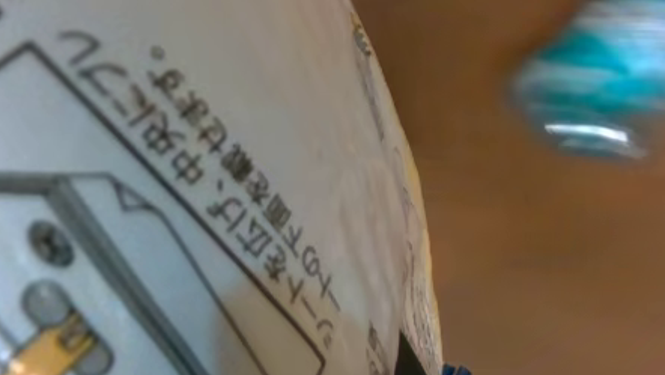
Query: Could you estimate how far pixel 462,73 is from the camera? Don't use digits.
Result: Thirty-four centimetres
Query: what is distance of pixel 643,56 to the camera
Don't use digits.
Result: Thirty-two centimetres
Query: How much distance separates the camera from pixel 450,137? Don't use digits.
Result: Thirty-four centimetres
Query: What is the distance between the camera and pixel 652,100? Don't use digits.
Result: Thirty-three centimetres
